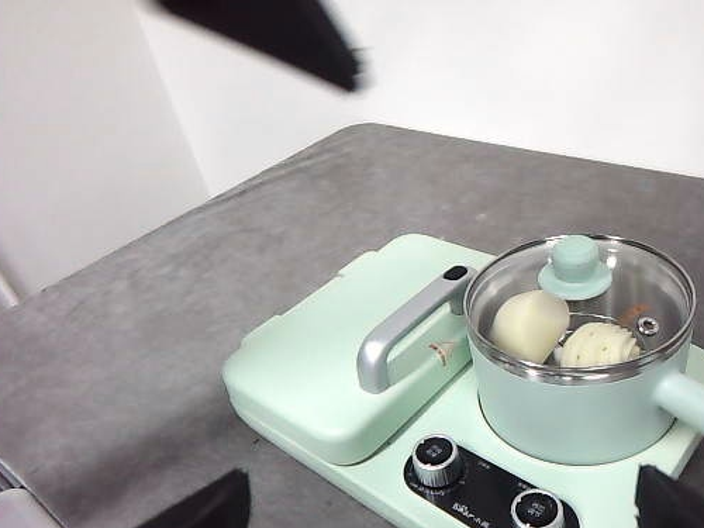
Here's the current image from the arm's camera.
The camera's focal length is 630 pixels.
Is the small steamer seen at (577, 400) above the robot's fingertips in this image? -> yes
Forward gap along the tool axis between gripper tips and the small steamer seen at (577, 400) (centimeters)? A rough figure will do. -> 25cm
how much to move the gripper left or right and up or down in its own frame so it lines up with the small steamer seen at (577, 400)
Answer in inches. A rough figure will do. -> 3in to the right and 4in down
